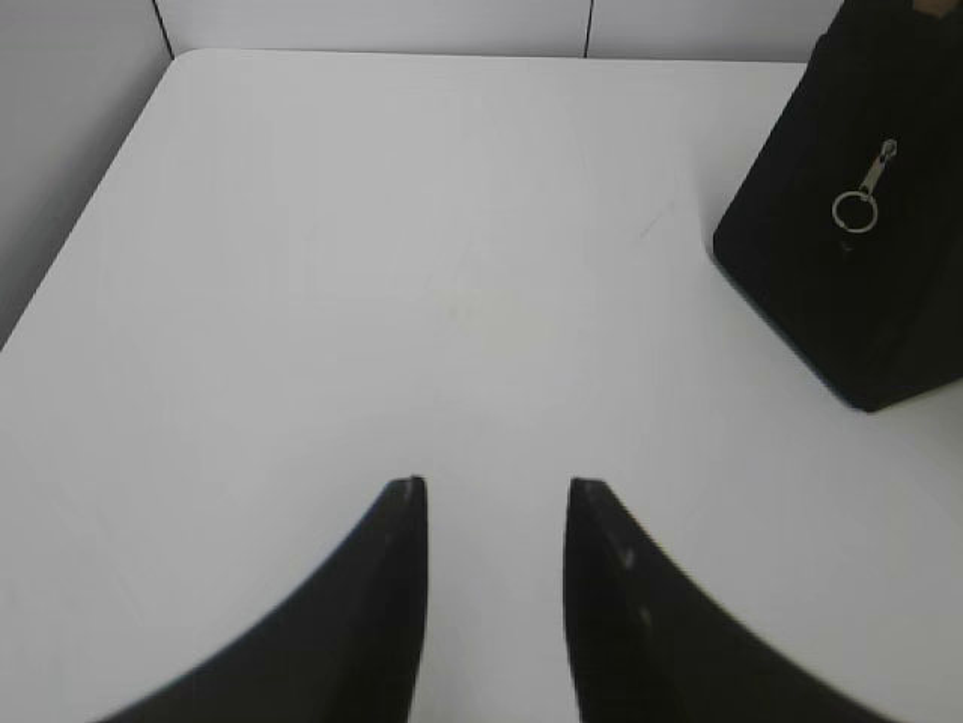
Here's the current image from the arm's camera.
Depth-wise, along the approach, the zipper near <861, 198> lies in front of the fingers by 31.0 cm.
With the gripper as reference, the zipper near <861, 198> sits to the right.
